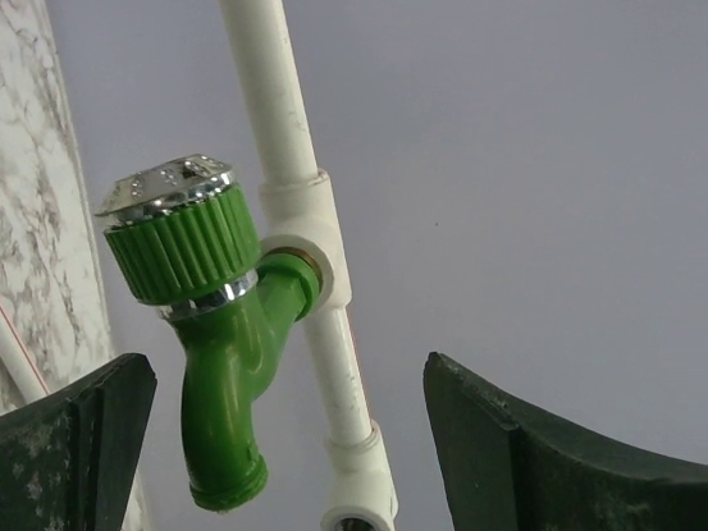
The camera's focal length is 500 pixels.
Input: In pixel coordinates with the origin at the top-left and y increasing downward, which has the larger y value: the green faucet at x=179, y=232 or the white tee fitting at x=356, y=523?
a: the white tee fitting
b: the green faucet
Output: a
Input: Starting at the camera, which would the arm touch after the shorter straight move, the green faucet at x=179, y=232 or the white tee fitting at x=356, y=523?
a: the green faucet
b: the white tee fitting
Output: a
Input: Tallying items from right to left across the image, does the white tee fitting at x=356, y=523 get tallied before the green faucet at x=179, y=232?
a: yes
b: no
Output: a
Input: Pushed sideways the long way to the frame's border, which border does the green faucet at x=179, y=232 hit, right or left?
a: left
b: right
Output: b
